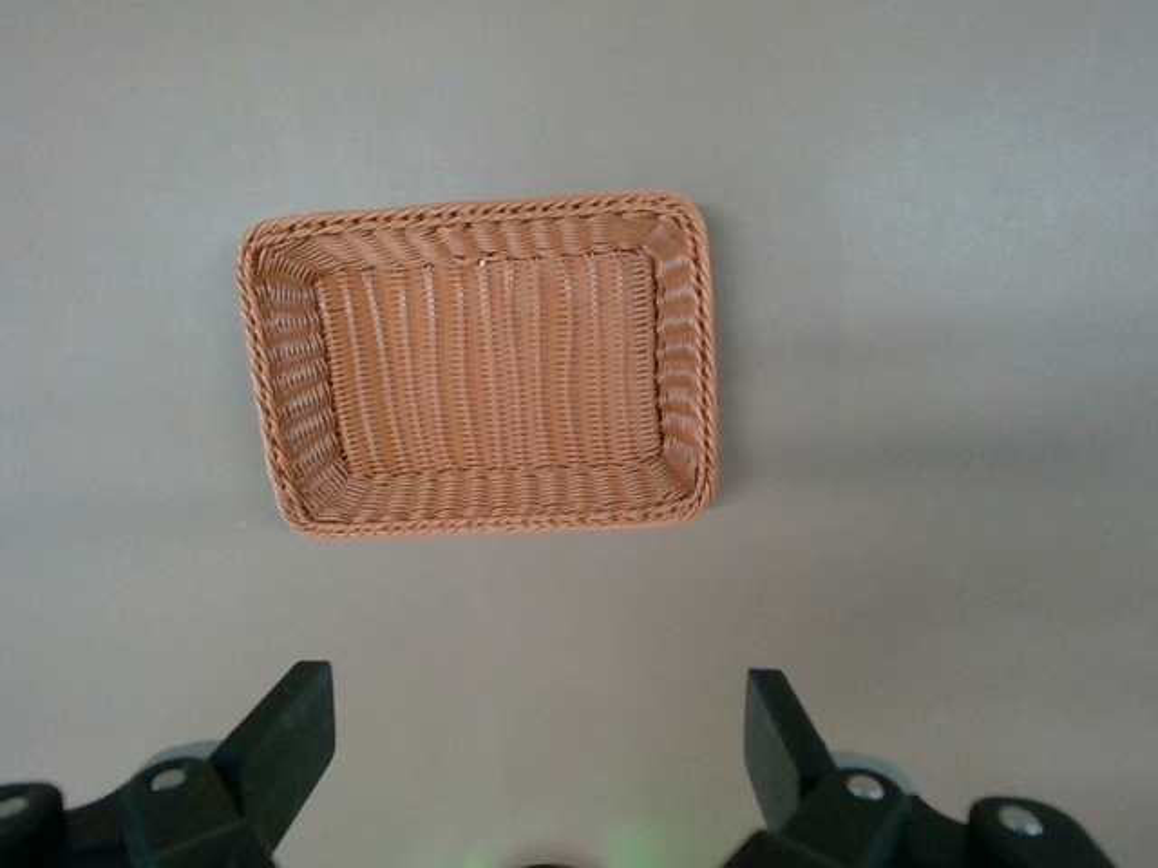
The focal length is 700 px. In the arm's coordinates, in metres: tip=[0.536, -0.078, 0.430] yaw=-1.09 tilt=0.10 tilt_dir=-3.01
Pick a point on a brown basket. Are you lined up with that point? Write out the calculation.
Brown basket: pixel (476, 366)
Spot straight below the gripper: (590, 422)
Gap right in the image ≈ -0.093 m
Gap up in the image ≈ 0.049 m
Image right, in the arm's axes = (cos(yaw), sin(yaw)) = (cos(-1.09), sin(-1.09)) = (0.462, -0.887)
Image up, in the arm's axes = (-sin(yaw), cos(yaw)) = (0.887, 0.462)
Move = gap right · image right + gap up · image up = -0.093 · (0.462, -0.887) + 0.049 · (0.887, 0.462) = (0.000, 0.105) m
New position = tip + move = (0.536, -0.078) + (0.000, 0.105) = (0.536, 0.027) m
Length of the move = √(0.000² + 0.105²) = 0.105 m
Lined up (within 0.02 m)? 0.105 ≥ 0.02, so no
